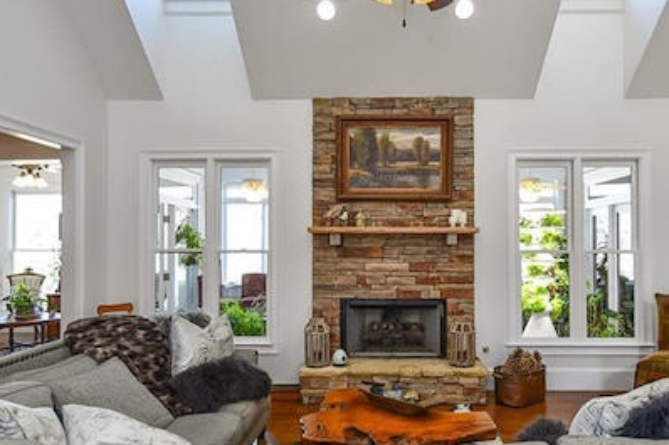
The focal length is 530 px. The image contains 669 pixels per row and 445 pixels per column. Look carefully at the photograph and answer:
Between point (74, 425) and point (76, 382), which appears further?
point (76, 382)

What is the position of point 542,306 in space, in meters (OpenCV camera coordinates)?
(2.01, 0.81, 4.94)

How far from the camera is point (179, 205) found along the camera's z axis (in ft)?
17.8

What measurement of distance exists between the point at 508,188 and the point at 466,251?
70 centimetres

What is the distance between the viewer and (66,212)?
482cm

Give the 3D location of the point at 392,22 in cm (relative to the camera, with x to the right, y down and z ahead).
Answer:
(50, -169, 445)

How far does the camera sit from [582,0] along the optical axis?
4.71 meters

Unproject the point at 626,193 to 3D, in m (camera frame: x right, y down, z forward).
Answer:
(2.81, -0.27, 4.83)

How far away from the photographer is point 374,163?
4.96 metres

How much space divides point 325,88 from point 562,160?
7.67 ft

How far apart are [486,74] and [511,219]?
4.41 ft

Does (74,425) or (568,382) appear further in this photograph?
(568,382)

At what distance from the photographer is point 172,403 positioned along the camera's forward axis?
3.08 m

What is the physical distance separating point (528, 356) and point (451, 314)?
2.54 ft

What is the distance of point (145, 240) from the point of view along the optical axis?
5315mm

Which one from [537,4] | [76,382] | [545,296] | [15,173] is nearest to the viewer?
[76,382]

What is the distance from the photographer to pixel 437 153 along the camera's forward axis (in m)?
4.90

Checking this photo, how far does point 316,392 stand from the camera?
180 inches

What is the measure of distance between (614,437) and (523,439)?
363mm

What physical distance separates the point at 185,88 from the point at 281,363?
2740 mm

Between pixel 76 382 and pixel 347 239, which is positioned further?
pixel 347 239

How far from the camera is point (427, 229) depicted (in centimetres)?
474

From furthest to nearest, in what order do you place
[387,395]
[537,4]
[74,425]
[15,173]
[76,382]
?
1. [15,173]
2. [537,4]
3. [387,395]
4. [76,382]
5. [74,425]
